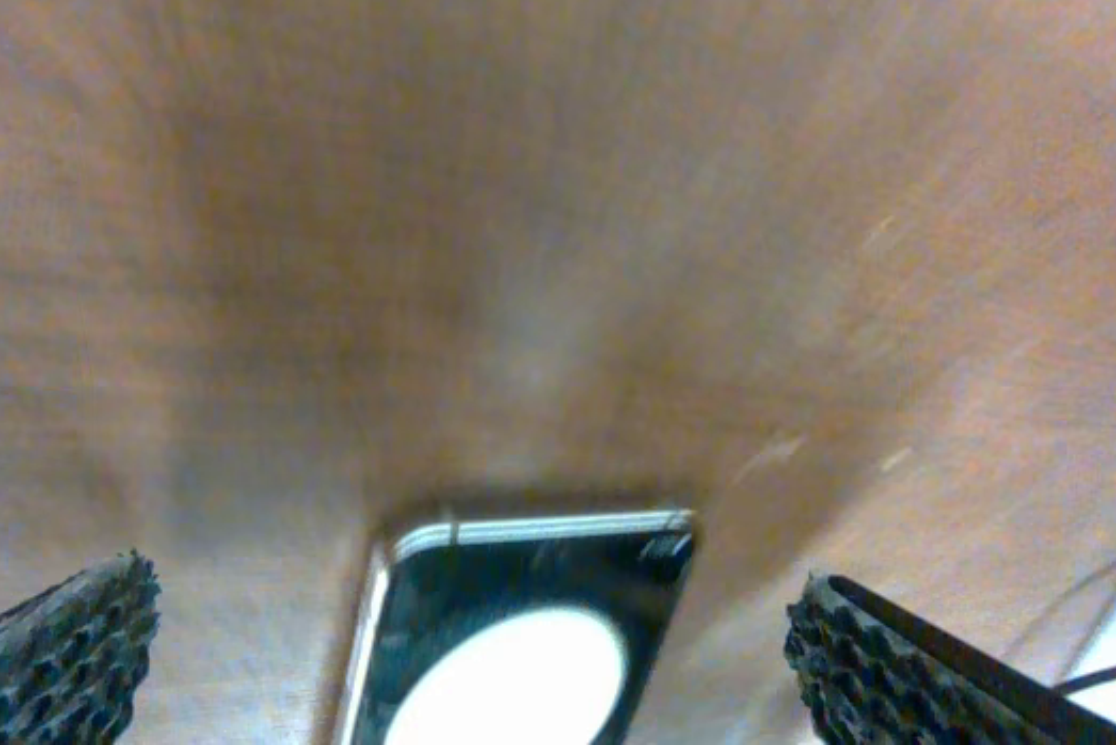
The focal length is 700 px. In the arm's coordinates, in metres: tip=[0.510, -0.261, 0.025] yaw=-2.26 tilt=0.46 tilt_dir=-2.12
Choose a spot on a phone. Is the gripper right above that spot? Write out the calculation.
Phone: at (483, 575)
Going straight down, the gripper lands at: (407, 498)
Offset right in the image ≈ 0.011 m
Offset up in the image ≈ -0.015 m
Image right, in the arm's axes = (cos(yaw), sin(yaw)) = (cos(-2.26), sin(-2.26)) = (-0.636, -0.772)
Image up, in the arm's axes = (-sin(yaw), cos(yaw)) = (0.772, -0.636)
Move = offset right × image right + offset up × image up = 0.011 × (-0.636, -0.772) + (-0.015) × (0.772, -0.636) = (-0.019, 0.001) m
New position = tip + move = (0.510, -0.261) + (-0.019, 0.001) = (0.491, -0.260) m
Length of the move = √((-0.019)² + 0.001²) = 0.019 m
Lined up (within 0.02 m)? 0.019 < 0.02, so yes
